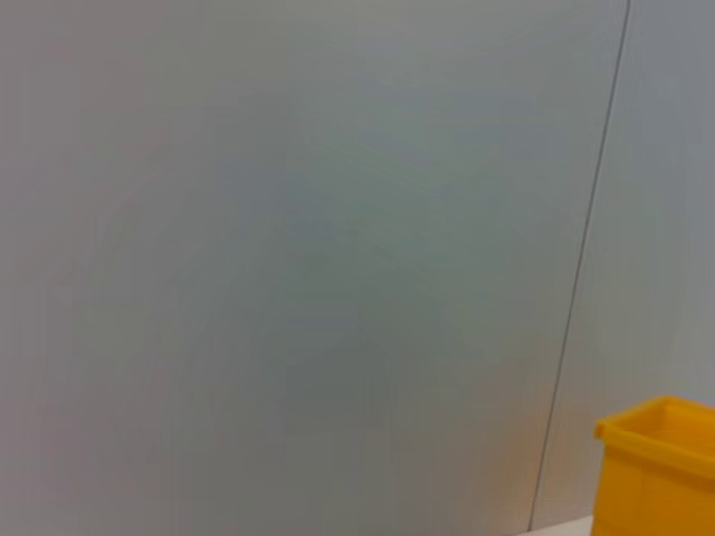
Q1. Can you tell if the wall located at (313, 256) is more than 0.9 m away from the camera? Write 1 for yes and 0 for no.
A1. 0

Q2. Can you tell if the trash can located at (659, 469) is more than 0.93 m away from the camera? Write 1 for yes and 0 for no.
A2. 0

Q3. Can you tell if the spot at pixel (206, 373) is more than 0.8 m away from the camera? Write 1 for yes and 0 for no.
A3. 0

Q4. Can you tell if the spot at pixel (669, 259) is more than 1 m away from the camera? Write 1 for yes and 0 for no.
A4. 0

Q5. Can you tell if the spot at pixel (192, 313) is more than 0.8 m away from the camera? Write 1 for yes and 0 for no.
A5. 0

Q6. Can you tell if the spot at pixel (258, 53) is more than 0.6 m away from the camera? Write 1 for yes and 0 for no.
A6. 0

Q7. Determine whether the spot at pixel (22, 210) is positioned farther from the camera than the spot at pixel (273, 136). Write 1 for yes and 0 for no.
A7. 0

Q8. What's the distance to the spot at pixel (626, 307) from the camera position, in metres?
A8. 0.567 m.

